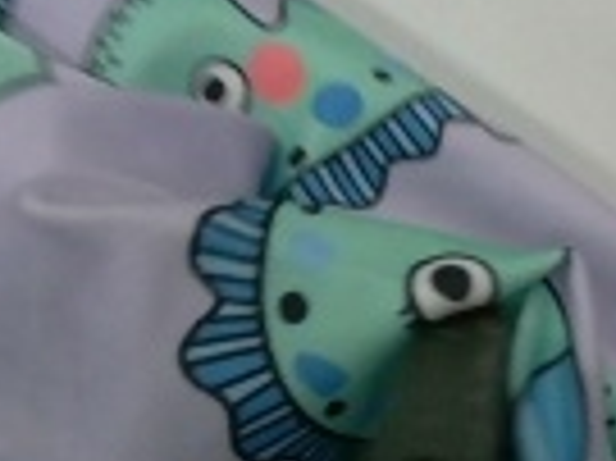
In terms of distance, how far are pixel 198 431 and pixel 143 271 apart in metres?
0.01

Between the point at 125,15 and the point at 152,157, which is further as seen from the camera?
the point at 125,15

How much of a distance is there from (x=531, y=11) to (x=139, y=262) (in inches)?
3.97

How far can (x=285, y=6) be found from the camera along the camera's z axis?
159 millimetres

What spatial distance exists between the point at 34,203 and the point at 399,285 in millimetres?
34

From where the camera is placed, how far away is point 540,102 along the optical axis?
0.16 metres

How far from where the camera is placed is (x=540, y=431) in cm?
8.9

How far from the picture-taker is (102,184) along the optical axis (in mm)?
105

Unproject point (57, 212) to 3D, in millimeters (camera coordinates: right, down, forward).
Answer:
(-22, -1, 100)

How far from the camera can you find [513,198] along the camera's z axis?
138 millimetres

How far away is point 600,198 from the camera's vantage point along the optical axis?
0.483 ft

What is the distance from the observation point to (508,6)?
174mm

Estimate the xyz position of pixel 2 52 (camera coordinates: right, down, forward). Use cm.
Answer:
(-4.3, -2.5, 16.4)

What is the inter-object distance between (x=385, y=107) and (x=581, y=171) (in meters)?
0.03

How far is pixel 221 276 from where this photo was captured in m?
0.10

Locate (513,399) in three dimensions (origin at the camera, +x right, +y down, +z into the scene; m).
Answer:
(0.019, 0.016, 0.090)

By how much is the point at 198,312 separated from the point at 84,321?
0.01 m

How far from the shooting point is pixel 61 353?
9.8 cm
